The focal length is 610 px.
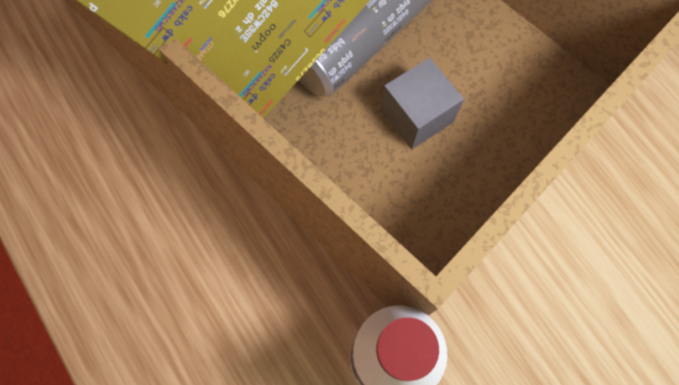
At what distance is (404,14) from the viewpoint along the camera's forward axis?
1.485ft

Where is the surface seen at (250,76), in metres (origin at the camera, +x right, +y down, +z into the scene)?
(-0.057, -0.074, 0.390)

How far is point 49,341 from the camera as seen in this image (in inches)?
45.17

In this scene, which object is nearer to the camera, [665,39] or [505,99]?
[665,39]

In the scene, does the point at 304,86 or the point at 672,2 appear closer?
the point at 672,2

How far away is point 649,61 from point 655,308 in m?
0.181

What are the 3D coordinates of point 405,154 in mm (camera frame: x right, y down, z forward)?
(50, -29, 459)

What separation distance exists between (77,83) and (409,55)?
0.261 metres

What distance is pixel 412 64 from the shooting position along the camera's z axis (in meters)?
0.482

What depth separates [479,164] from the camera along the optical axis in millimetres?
457

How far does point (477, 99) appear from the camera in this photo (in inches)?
18.62

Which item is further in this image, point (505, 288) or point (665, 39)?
point (505, 288)

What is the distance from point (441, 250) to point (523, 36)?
7.49 inches

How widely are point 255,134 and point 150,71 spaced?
142 mm

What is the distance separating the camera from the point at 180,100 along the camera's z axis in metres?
0.433

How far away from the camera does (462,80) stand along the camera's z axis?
47.8 cm

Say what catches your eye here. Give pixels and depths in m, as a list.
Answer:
- block [420,102]: 0.428 m
- bottle [398,353]: 0.293 m

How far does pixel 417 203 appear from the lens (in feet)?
1.468
